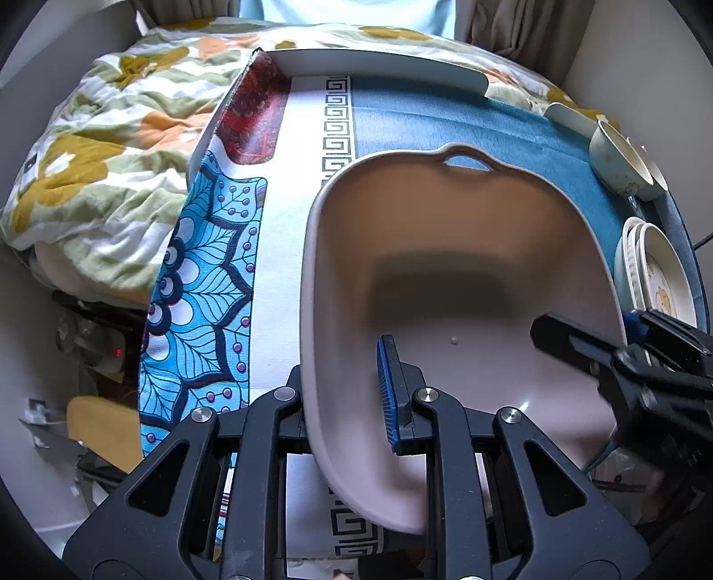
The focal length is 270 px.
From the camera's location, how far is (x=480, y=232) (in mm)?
144

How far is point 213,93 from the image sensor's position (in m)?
0.538

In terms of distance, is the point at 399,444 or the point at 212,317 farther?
the point at 212,317

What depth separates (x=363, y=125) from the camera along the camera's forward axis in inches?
8.69

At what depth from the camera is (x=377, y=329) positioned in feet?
0.459

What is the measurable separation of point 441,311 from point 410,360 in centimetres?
3.3

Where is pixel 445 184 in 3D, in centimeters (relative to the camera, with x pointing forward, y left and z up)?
(12.4, -4.3, 4.4)

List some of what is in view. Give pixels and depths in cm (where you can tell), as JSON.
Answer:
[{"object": "floral duvet", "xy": [98, 147]}, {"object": "large pale basin", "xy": [446, 277], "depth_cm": 15.2}]

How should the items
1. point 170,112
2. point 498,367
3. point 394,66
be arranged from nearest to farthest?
point 498,367 < point 394,66 < point 170,112

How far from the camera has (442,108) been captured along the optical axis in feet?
0.813

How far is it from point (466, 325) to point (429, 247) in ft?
0.160

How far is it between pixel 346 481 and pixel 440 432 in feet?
0.093

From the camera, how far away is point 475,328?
145 mm

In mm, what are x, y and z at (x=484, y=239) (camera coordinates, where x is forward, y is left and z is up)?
(147, -74, 20)

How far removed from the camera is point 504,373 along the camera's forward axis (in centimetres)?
13.6

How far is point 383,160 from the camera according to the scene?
111 millimetres

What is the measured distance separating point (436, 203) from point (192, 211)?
5.57 inches

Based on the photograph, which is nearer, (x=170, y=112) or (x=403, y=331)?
(x=403, y=331)
